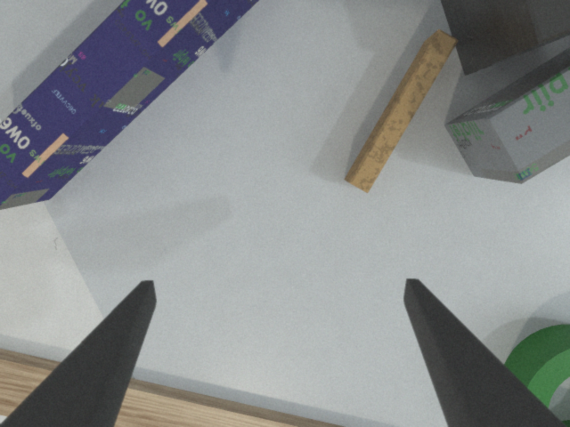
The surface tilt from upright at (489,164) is 0 degrees.
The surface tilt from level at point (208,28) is 90 degrees.
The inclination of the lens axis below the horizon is 82 degrees.
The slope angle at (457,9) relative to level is 90 degrees.
